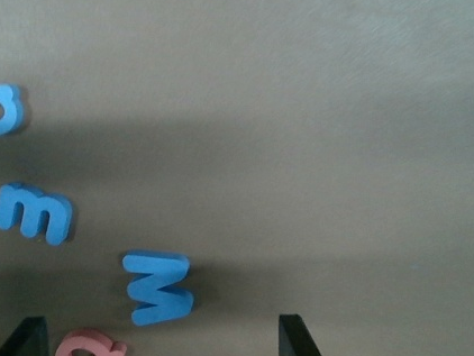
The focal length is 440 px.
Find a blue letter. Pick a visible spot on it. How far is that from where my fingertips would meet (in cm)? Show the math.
Where the fingertips would meet: at (163, 325), depth ≈ 16.4 cm
Blue letter: at (46, 212), depth ≈ 22.1 cm
Forward = object depth − fingertip depth = 22.1 − 16.4 = 5.7 cm
Right of the fingertips ≈ -6.4 cm
Down from the fingertips ≈ -3.6 cm
Total distance = √(forward² + right² + down²) = √(5.7² + (-6.4)² + (-3.6)²) = 9.3 cm
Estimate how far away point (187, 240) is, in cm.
21.8
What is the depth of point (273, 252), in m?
0.214
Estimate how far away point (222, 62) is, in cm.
20.0
